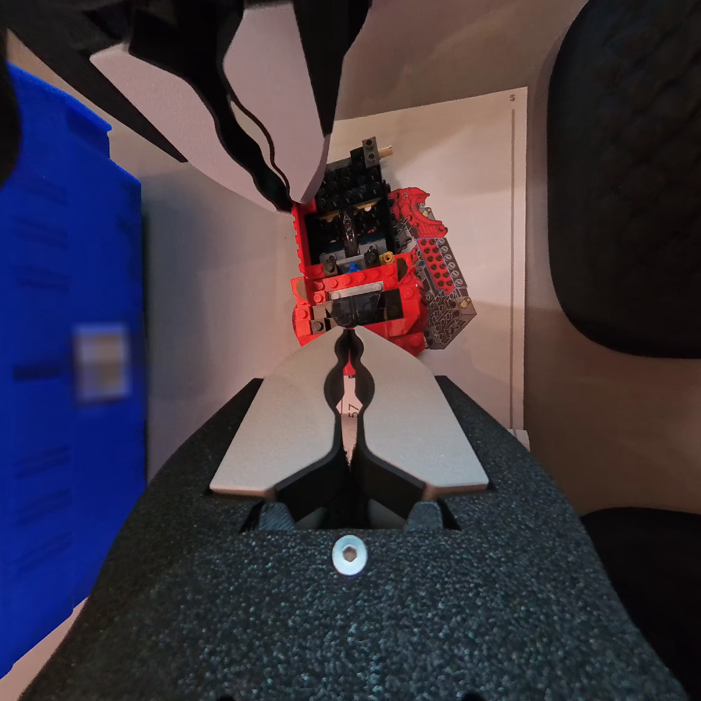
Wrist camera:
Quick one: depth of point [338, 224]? Roughly 0.175 m from the viewpoint.
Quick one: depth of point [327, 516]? Roughly 0.172 m from the viewpoint.
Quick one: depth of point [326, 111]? Roughly 0.105 m from the viewpoint.
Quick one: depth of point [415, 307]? Roughly 0.142 m from the viewpoint.
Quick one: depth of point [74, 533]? Roughly 0.166 m from the viewpoint.
